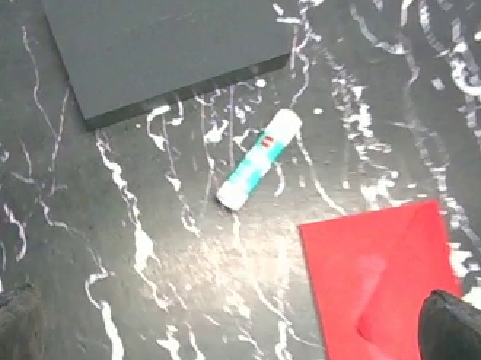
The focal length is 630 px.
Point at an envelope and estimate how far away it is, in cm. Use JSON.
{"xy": [376, 251], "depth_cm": 46.7}
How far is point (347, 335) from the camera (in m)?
0.452
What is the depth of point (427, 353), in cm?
14.4
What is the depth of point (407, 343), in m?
0.455
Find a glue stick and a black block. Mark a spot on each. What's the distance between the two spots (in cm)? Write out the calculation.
Glue stick: pixel (283, 130), depth ~ 46.1 cm
Black block: pixel (166, 29), depth ~ 45.6 cm
Gap in the image plane ~ 11.1 cm
Depth gap = 46.1 - 45.6 = 0.5 cm
Distance = sqrt(gap in the image plane**2 + depth gap**2) = sqrt(11.1**2 + 0.5**2) = 11.1 cm
